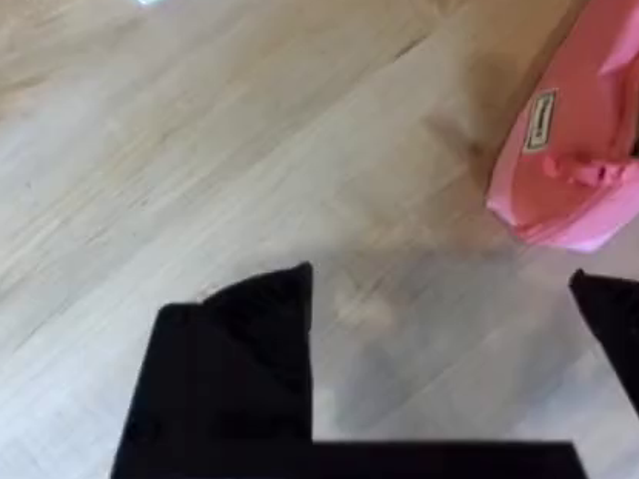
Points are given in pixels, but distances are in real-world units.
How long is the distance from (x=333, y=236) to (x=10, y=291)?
22.0 cm

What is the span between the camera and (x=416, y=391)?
34.5 centimetres

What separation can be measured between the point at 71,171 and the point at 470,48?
285 millimetres

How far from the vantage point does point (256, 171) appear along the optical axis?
376mm

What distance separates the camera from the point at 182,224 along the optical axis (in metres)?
0.374

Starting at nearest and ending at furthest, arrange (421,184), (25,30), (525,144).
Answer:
(525,144), (421,184), (25,30)

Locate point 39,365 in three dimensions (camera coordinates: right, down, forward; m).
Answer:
(-0.183, 0.083, 0.364)

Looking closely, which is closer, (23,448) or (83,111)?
(23,448)

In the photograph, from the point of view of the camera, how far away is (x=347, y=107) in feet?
1.248

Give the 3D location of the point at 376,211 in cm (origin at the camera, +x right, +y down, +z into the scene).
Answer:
(3.7, -1.8, 36.6)

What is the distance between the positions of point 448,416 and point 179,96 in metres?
0.276

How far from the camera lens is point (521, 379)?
343mm

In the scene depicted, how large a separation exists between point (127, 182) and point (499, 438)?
29.1 cm

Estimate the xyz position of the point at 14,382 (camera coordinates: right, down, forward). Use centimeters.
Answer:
(-19.9, 9.3, 36.3)

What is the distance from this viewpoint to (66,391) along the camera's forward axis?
36.0cm

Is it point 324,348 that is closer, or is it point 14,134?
point 324,348

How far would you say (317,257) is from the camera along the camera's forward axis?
364 millimetres

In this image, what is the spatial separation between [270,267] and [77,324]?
5.22 inches

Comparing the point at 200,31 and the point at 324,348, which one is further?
the point at 200,31

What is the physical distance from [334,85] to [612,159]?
0.181 metres

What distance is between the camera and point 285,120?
381 millimetres

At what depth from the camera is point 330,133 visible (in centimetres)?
37.8

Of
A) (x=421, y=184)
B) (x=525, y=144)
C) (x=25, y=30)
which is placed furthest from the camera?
(x=25, y=30)
